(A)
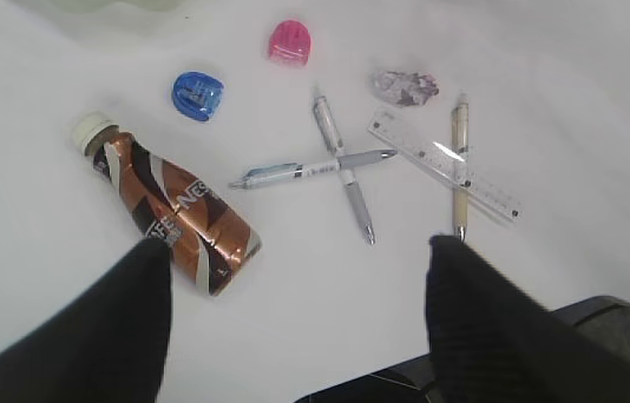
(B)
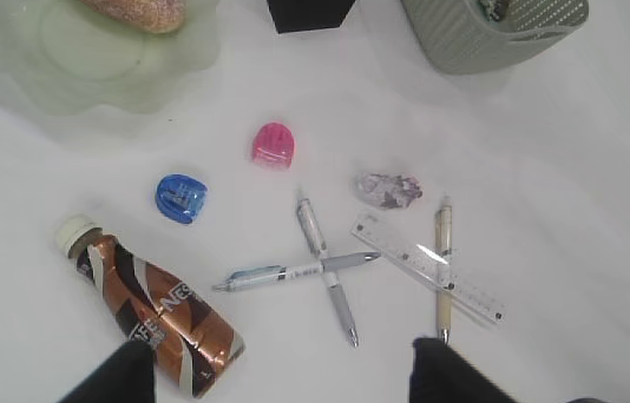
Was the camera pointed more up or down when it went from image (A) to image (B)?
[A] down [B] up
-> [B] up
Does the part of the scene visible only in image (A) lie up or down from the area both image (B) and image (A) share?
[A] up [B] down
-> [B] down
